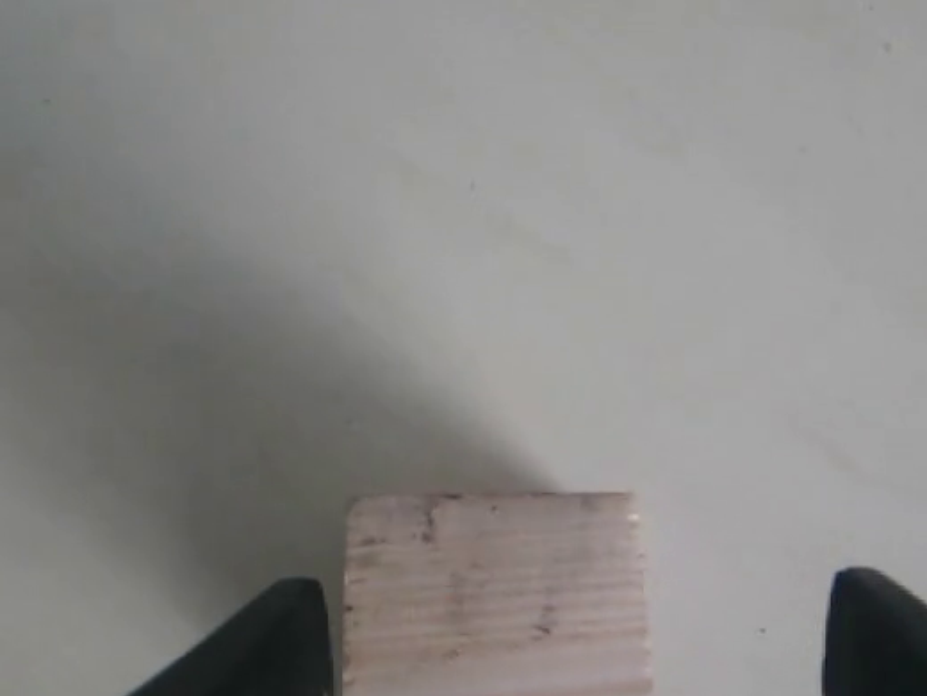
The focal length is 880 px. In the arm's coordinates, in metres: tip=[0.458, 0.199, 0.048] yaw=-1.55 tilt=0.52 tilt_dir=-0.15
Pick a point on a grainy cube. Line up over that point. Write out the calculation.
Grainy cube: at (496, 641)
Spot straight below the gripper: (557, 621)
Offset right in the picture: about -0.010 m
Offset up in the picture: about -0.004 m
Picture right, in the arm's axes = (cos(yaw), sin(yaw)) = (cos(-1.55), sin(-1.55)) = (0.021, -1.000)
Picture up, in the arm's axes = (-sin(yaw), cos(yaw)) = (1.000, 0.021)
Move = offset right * picture right + offset up * picture up = -0.010 * (0.021, -1.000) + (-0.004) * (1.000, 0.021) = (-0.004, 0.010) m
Goal = tip + move = (0.458, 0.199) + (-0.004, 0.010) = (0.454, 0.209) m
Distance to move = sqrt((-0.004)^2 + 0.010^2) = 0.011 m
Lined up before the move (within 0.02 m)? 0.011 < 0.02, so yes
